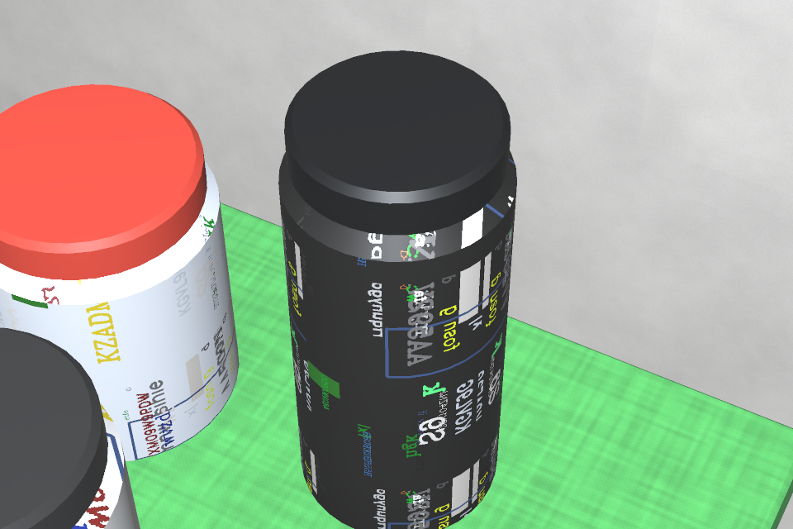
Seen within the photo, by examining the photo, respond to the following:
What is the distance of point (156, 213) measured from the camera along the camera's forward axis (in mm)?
444

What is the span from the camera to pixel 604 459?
51.0 centimetres

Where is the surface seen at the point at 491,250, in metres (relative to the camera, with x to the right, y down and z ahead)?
(0.024, -0.004, 0.406)

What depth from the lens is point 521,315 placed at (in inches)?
33.61

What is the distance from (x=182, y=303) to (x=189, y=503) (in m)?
0.072

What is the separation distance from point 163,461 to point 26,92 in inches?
19.16

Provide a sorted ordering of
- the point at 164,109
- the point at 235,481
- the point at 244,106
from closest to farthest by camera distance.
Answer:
the point at 164,109, the point at 235,481, the point at 244,106

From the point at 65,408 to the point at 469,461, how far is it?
14.3 centimetres

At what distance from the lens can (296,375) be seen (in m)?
0.460

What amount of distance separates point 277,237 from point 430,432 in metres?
0.154

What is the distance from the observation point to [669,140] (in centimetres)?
71.8

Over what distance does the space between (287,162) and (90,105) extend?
0.098m

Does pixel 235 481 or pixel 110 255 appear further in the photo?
pixel 235 481

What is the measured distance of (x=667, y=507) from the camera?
0.497 m

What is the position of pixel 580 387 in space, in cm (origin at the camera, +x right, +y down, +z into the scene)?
(6.2, 4.1, 53.0)

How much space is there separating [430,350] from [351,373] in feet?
0.080

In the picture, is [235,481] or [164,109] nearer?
[164,109]

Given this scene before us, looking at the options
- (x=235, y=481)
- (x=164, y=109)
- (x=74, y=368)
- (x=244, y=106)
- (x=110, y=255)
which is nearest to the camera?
(x=74, y=368)

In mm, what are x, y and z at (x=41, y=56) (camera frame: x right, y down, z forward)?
(-206, -121, 912)

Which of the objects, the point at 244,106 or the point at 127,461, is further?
the point at 244,106

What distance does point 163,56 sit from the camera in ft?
2.812

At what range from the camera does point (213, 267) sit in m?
0.475

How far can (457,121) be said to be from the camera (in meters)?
0.398
